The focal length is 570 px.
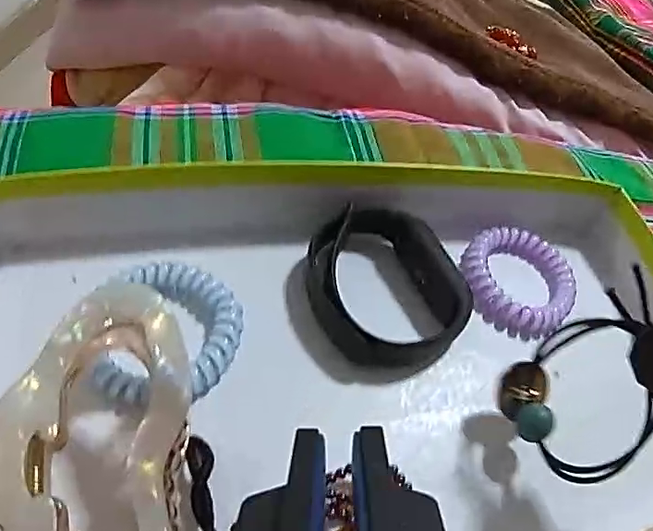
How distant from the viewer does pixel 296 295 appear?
0.204m

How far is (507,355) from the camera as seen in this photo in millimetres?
205

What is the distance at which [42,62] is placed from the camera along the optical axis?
1103 mm

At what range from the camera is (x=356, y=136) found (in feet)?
0.882

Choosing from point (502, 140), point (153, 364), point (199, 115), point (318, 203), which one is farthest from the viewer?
point (502, 140)

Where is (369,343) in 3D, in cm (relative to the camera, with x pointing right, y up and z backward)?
(1.4, -2.5, -18.1)

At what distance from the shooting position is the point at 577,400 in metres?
0.199

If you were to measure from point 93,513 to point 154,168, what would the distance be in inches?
4.50

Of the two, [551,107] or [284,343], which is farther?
[551,107]

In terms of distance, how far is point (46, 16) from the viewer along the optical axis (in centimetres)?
115.5

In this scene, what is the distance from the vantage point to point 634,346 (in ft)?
0.454

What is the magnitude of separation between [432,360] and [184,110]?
0.529 feet

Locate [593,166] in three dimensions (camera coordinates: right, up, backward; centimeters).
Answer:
(15.8, 6.0, -30.9)

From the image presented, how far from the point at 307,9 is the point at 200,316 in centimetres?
27.8

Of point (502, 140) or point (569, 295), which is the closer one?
point (569, 295)

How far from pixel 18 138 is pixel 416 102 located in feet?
0.915

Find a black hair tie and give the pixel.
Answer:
(585,403)

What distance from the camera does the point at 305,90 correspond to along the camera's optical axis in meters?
0.405
